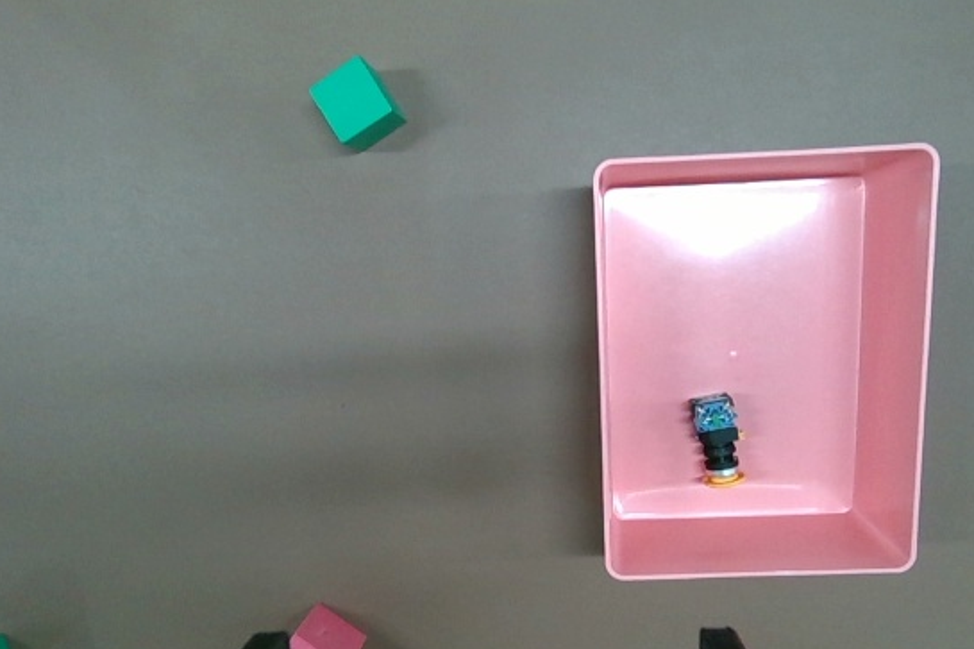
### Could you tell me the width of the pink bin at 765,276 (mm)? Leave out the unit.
255

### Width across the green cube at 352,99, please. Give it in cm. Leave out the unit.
5.0

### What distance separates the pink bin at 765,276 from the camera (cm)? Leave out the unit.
59.1

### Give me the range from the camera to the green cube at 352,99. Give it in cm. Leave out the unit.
52.9

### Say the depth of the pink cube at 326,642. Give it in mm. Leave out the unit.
639

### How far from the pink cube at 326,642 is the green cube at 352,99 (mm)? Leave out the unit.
475

